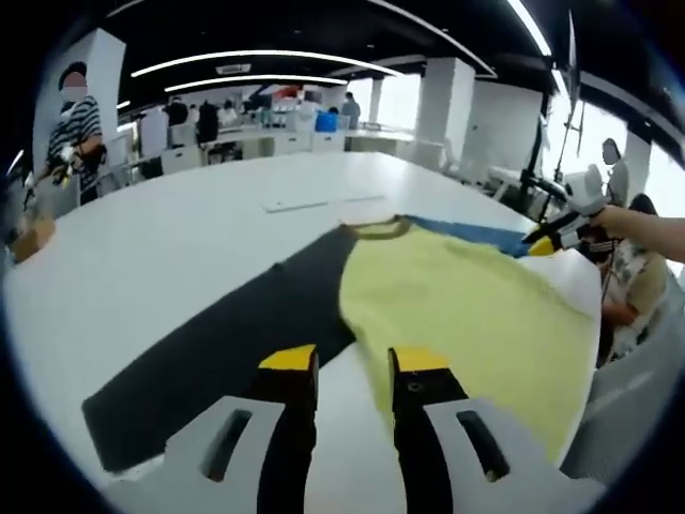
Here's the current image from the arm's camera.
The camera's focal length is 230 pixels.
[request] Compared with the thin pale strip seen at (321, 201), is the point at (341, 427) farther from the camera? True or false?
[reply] False
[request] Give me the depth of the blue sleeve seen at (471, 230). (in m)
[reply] Somewhere near 0.422m.
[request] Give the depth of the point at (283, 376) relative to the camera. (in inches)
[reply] Looks like 3.0in.
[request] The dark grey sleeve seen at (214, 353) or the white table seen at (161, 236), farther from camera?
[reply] The white table lies farther out.
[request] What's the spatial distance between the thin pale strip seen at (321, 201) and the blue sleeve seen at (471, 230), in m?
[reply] ~0.324m
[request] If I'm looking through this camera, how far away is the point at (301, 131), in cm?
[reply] 213.3cm from the camera.
